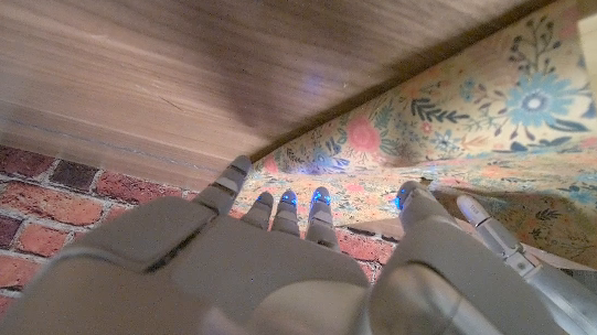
### Depth reading at the point at x=231, y=62 in mm? A rough figure will do.
Somewhere near 149 millimeters.

### Is the point at x=297, y=38 less than 60 millimeters away from where the picture was taken?
No.

### please estimate depth for the point at x=128, y=106
Give it in mm. A rough figure will do.
Looks like 241 millimeters.

### Tell me the distance from the viewpoint to the point at x=500, y=89. Give it in mm. A rough figure will do.
I'd estimate 86 millimeters.

